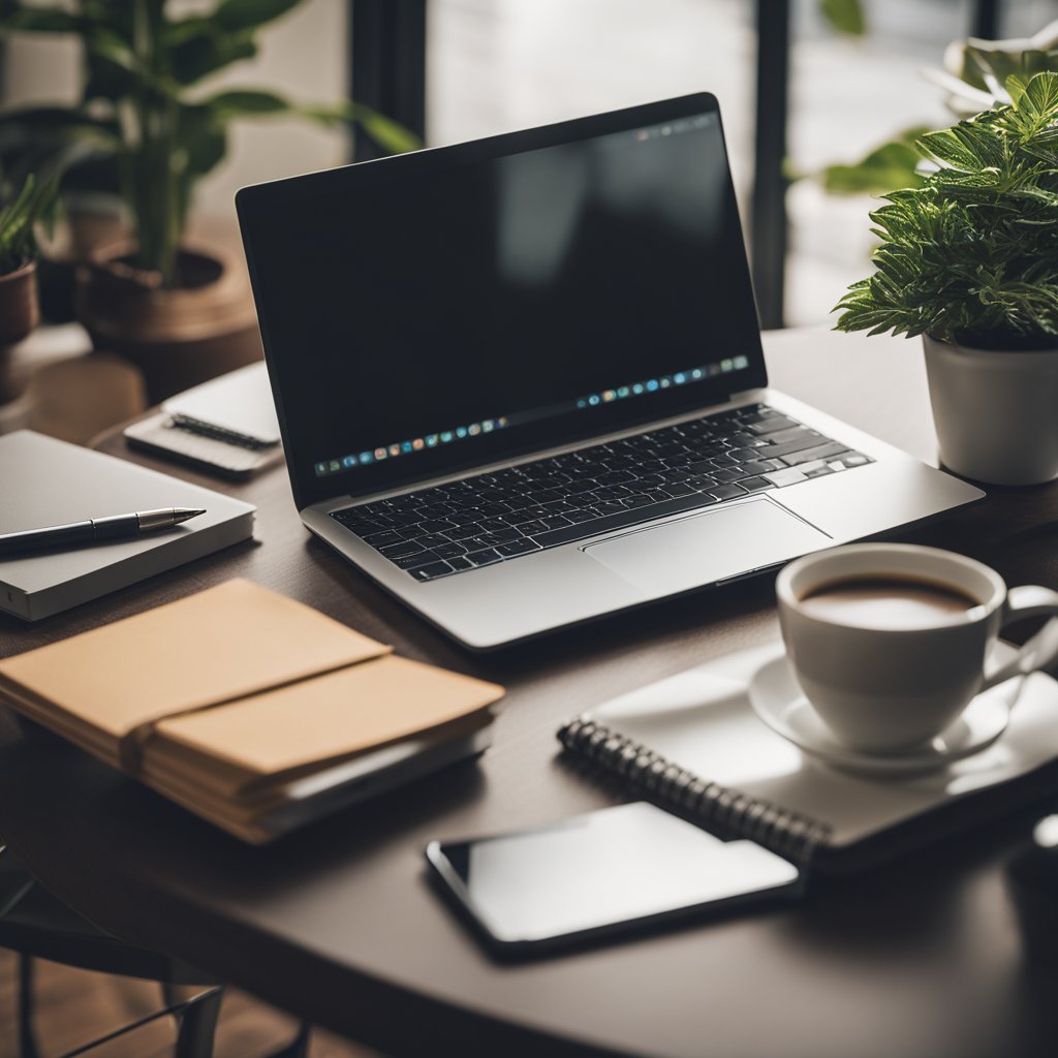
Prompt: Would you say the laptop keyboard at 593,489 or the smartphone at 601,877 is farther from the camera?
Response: the laptop keyboard

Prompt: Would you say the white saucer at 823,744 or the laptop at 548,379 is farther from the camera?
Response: the laptop

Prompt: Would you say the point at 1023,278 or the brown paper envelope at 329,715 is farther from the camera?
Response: the point at 1023,278

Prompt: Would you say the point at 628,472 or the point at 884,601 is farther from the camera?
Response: the point at 628,472

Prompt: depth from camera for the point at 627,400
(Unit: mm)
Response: 1225 millimeters

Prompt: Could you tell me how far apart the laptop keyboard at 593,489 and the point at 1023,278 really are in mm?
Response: 243 millimeters

